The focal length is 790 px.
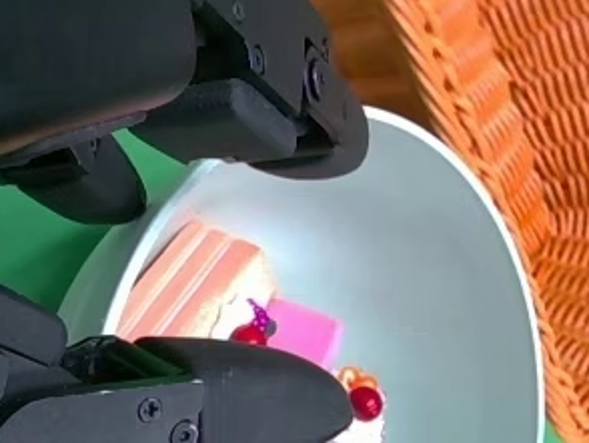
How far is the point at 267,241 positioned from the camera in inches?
12.00

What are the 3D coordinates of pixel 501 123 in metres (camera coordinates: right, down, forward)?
(0.110, -0.052, 0.442)

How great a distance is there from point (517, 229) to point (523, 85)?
0.077 m

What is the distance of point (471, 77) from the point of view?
1.405ft

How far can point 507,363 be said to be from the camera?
302 millimetres

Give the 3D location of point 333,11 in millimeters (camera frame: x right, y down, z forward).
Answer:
(15, -85, 336)

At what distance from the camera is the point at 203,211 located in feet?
0.854

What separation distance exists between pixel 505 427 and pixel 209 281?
135 millimetres

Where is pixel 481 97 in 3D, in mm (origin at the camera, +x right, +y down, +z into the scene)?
(97, -64, 432)

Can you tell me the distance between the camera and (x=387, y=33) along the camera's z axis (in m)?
0.311

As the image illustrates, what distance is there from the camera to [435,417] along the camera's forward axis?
31.4 cm

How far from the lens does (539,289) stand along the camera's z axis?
1.433 ft

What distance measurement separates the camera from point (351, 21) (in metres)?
0.329

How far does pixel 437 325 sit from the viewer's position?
1.019 feet
